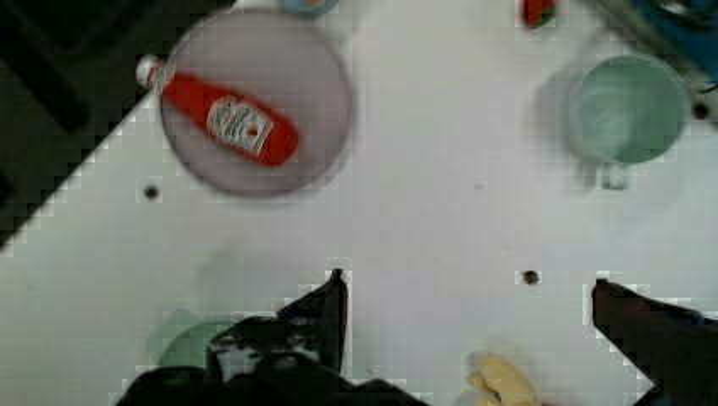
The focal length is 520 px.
Looking at this photo, is pixel column 347, row 158 or pixel column 49, row 70 farther from where the picture was taken?
Pixel column 49, row 70
At what distance from the camera does pixel column 695, row 225 appear?
~0.697 m
Camera-to-pixel column 566, row 75 range?
~0.685 m
How far is pixel column 624, row 386 from me, looking through this camera?
~0.695 m
What's the camera depth reading for pixel column 556, row 230?
~0.687 m
